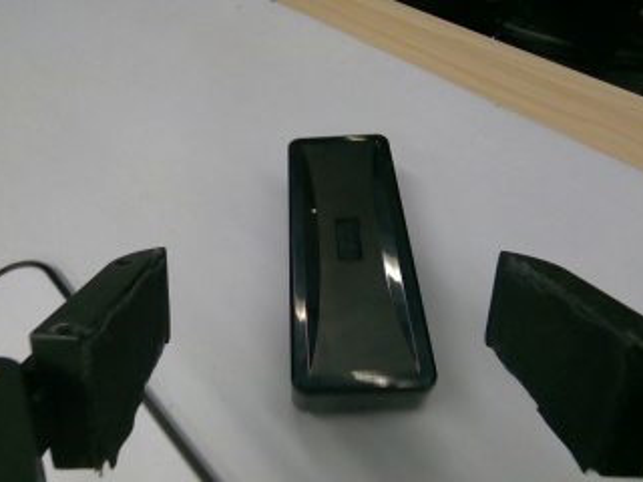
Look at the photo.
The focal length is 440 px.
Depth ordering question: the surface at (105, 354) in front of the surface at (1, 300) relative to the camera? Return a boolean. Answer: True
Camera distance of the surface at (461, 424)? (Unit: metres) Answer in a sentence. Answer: The camera is 0.166 meters from the surface at (461, 424).
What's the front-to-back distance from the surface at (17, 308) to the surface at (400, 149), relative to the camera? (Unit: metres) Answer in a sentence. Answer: The gap is 0.062 meters.
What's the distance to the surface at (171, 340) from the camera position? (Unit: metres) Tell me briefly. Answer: 0.183 meters or so.
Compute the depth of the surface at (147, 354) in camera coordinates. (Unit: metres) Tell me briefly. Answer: About 0.080 meters from the camera.
